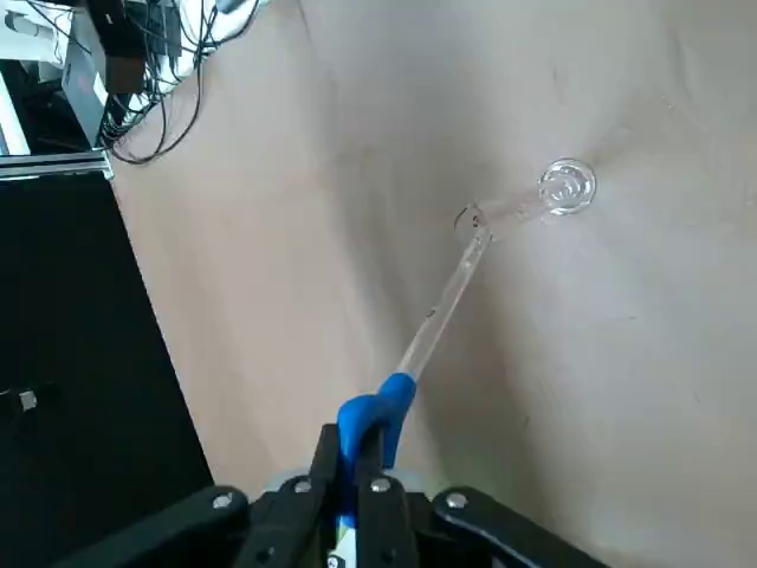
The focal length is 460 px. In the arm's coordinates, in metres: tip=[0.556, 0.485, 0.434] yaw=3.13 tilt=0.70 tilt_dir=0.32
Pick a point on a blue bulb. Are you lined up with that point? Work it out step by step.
Blue bulb: pixel (370, 414)
Going straight down, the gripper lands at: (633, 232)
Offset right in the image: about 0.005 m, ignoring height (the point only appears left of the landing spot because of the viewpoint)
Offset up in the image: about 0.013 m, ignoring height (the point only appears below the landing spot because of the viewpoint)
Image right, in the arm's axes = (cos(yaw), sin(yaw)) = (cos(3.13), sin(3.13)) = (-1.000, 0.012)
Image up, in the arm's axes = (-sin(yaw), cos(yaw)) = (-0.012, -1.000)
Move = offset right * image right + offset up * image up = 0.005 * (-1.000, 0.012) + 0.013 * (-0.012, -1.000) = (-0.005, -0.013) m
Goal = tip + move = (0.556, 0.485) + (-0.005, -0.013) = (0.551, 0.472) m
Distance to move = sqrt((-0.005)^2 + (-0.013)^2) = 0.014 m
Lined up (within 0.02 m)? 0.014 < 0.02, so yes
